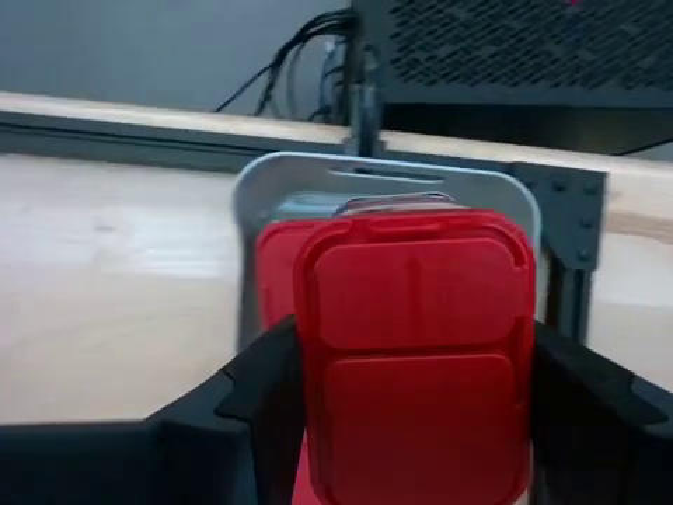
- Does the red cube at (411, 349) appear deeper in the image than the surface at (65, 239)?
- no
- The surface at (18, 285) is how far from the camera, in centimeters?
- 26.8cm
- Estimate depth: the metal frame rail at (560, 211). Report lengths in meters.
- 0.252m
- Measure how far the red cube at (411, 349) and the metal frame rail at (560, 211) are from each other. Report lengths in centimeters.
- 20.5cm
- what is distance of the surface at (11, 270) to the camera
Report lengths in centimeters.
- 26.7cm
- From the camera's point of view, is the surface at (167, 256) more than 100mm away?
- yes
